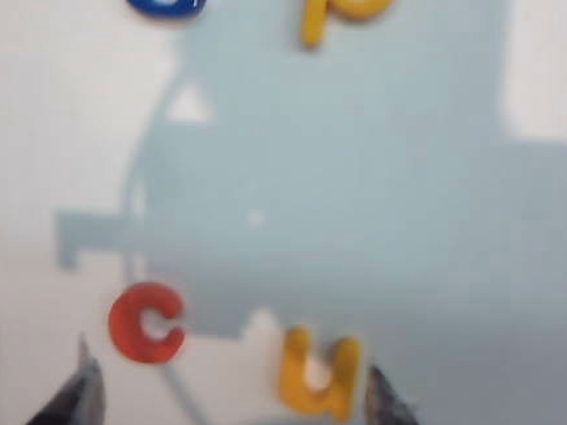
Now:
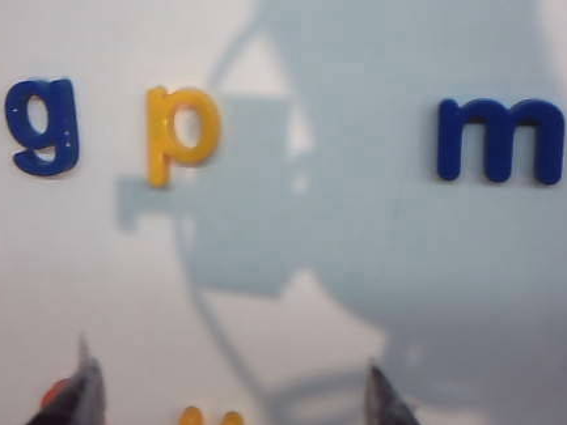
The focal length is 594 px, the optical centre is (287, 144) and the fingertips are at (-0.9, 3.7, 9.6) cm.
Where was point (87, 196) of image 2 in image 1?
[210, 52]
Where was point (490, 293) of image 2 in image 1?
out of view
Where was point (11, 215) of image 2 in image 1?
[106, 68]
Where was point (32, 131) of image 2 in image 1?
out of view
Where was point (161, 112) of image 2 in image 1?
out of view
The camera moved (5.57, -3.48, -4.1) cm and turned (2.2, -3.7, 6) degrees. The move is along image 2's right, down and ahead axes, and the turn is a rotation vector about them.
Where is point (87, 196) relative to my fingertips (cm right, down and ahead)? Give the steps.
In image 1: (210, 52)
Lens distortion: small
Without the rotation = (210, 52) rotated by (-2.2, 3.7, -6) degrees = (241, 82)
Disparity in x = 241 - 87 = 154 px
Pixels from centre = 241 - 287 = -46 px
Depth = (focal length * move right - pixels from centre * move ahead) / disparity = (594 * 5.57 - (-46) * (-4.1)) / 154 = (3308.58 - 188.6) / 154 = 3119.98 / 154 = 20.3 cm
Right of the camera = (x - centre x) * depth / focal length = (87 - 287) * 20.3 / 594 = -6.8 cm
Down from the camera = (y - centre y) * depth / focal length = (196 - 144) * 20.3 / 594 = 1.8 cm
From the fingertips = (right, down, depth) - fingertips = (-6.8, 1.8, 20.3) - (-0.9, 3.7, 9.6) = (-5.9, -1.9, 10.7) cm
Between the fingers? no
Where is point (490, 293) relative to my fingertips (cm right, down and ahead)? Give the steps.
In image 1: out of view, so can't triangulate
Estimated depth ≈ 18.0 cm
Right of the camera = (x - centre x) * depth / focal length = (490 - 287) * 18.0 / 594 = 6.2 cm
Down from the camera = (y - centre y) * depth / focal length = (293 - 144) * 18.0 / 594 = 4.5 cm
From the fingertips = (right, down, depth) - fingertips = (6.2, 4.5, 18.0) - (-0.9, 3.7, 9.6) = (7.1, 0.8, 8.4) cm
Between the fingers? no
